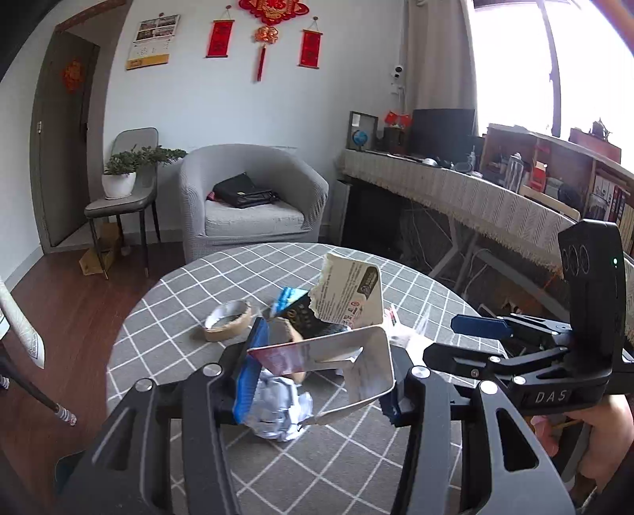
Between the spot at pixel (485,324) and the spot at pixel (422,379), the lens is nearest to the spot at pixel (422,379).
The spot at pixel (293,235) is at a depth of 46.4 inches.
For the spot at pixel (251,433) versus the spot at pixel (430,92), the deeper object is the spot at pixel (430,92).
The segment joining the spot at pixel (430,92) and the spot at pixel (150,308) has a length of 75.2 inches.
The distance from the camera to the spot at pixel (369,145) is 64.8 inches.
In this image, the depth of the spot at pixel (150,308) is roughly 9.6 inches.
